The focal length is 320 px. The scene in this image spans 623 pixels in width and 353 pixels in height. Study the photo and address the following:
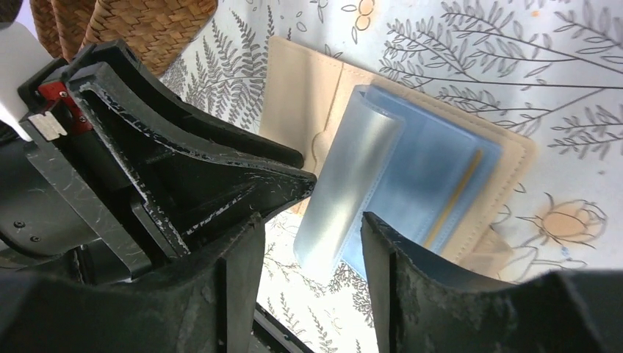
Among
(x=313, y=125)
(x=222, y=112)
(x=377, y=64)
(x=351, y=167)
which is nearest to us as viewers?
(x=351, y=167)

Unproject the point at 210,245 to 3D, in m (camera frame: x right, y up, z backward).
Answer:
(-0.034, -0.021, -0.103)

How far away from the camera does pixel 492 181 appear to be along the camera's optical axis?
13.7cm

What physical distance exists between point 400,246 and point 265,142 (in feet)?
0.380

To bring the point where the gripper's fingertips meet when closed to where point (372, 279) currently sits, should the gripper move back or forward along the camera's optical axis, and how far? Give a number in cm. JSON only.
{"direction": "back", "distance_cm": 2.3}

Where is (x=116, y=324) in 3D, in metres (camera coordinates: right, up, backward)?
(-0.029, -0.021, -0.046)

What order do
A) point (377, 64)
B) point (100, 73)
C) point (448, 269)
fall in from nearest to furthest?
1. point (448, 269)
2. point (100, 73)
3. point (377, 64)

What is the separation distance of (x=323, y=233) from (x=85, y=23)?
0.335m

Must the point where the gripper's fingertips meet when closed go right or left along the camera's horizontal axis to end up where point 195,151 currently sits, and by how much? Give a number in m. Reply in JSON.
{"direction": "left", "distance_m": 0.050}

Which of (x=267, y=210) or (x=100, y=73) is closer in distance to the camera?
(x=100, y=73)

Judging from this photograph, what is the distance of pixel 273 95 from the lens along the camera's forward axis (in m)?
0.222

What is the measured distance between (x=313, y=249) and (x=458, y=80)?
0.109 meters

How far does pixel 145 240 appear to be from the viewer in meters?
0.143

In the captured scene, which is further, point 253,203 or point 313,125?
point 313,125

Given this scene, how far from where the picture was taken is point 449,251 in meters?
0.155

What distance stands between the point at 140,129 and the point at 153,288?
0.075 m

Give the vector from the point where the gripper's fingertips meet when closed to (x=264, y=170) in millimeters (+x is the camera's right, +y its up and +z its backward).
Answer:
(-25, 23, -14)

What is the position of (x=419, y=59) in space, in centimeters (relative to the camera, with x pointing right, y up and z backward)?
(5.1, 5.8, -15.2)

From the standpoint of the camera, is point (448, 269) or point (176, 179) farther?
point (176, 179)

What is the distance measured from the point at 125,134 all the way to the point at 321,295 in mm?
158

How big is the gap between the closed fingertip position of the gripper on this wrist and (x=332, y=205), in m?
0.014

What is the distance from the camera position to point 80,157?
0.121 metres

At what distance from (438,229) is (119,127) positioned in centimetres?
14.6

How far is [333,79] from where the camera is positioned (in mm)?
184

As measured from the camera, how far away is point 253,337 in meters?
0.286

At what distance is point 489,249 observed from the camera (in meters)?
0.142

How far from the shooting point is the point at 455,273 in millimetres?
76
